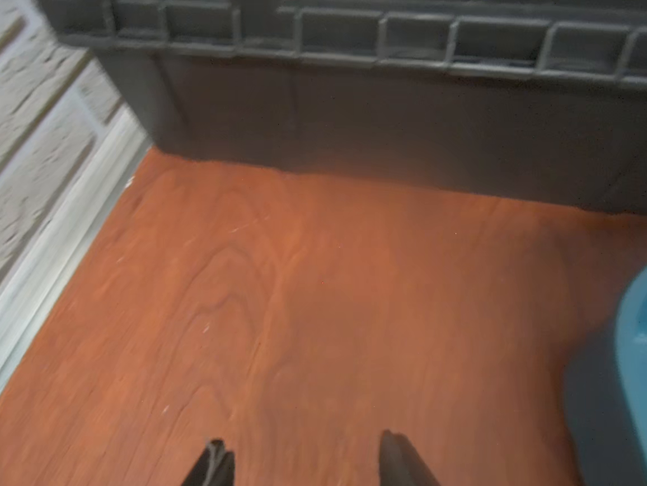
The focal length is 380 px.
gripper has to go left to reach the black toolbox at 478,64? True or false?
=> false
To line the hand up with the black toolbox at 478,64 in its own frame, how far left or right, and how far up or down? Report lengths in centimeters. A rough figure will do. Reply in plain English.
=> To center the black toolbox at 478,64 on the tool axis, the gripper moves 6 cm to the right and 8 cm up.
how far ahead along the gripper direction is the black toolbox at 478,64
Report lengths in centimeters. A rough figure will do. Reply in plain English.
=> In the pointing direction, the distance still to close between the jaws and the black toolbox at 478,64 is 9 cm.
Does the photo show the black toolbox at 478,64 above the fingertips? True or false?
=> True.
